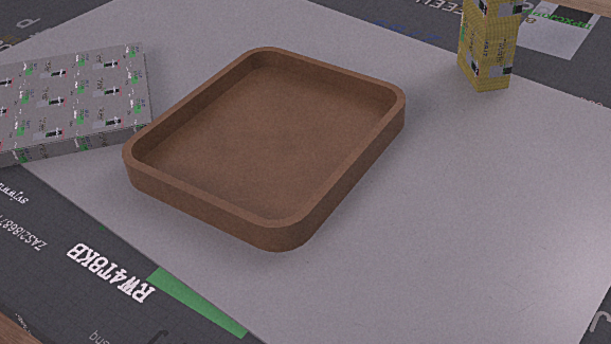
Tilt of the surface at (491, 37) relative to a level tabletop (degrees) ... 90
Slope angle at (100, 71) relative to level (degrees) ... 0
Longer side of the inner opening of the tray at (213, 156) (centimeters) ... 19.7
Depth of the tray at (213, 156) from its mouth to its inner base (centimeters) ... 2.0
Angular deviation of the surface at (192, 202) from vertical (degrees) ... 0
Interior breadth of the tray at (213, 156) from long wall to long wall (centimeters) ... 17.1
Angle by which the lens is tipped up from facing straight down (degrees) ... 48
